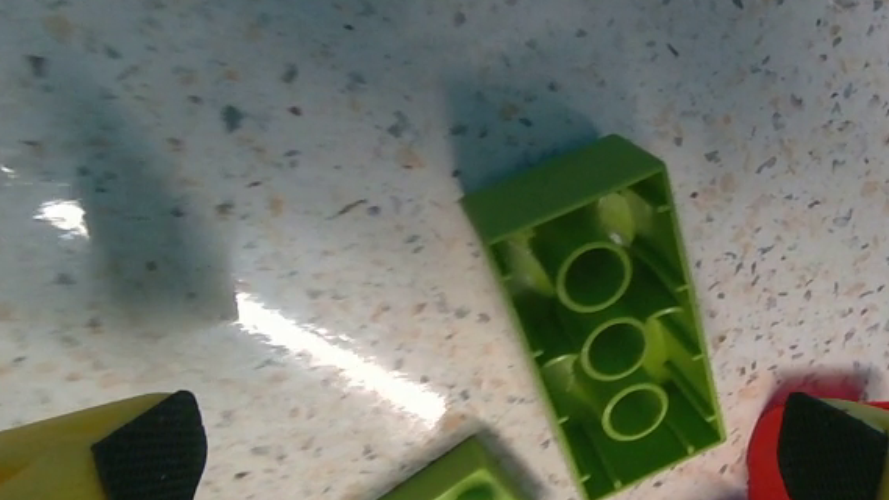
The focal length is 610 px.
Grasp planning: width of the yellow-green rectangular plastic lego brick, in centimeters? Just the number.
Answer: 3.1
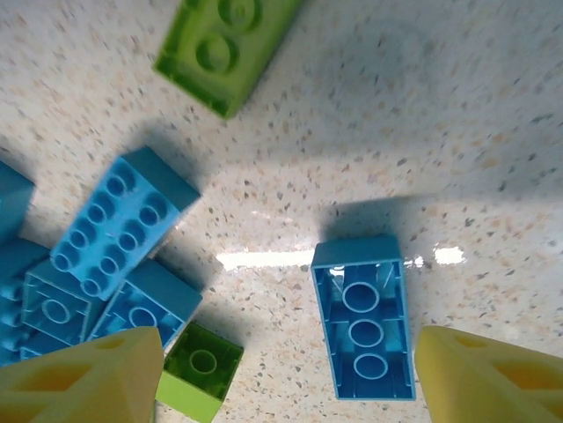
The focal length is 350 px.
Grasp planning: width of the upturned light blue brick, in centimeters? Just the number.
Answer: 3.1
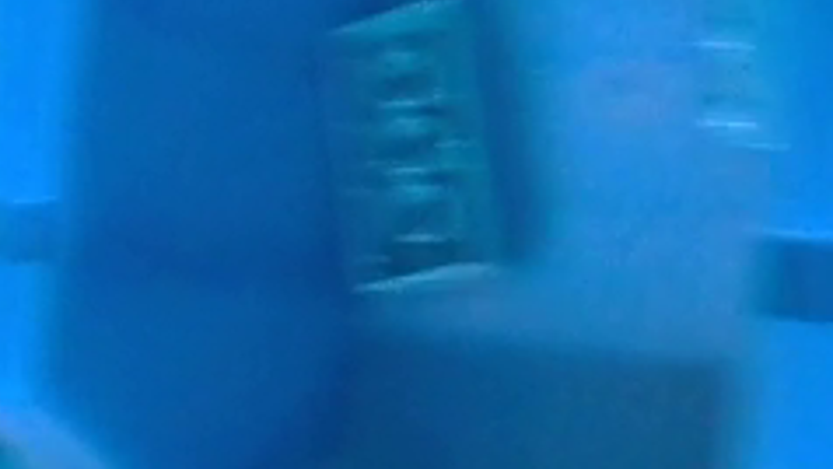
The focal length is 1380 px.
Grasp planning: width of the light blue brick, in centimeters? Just the number.
Answer: 3.5
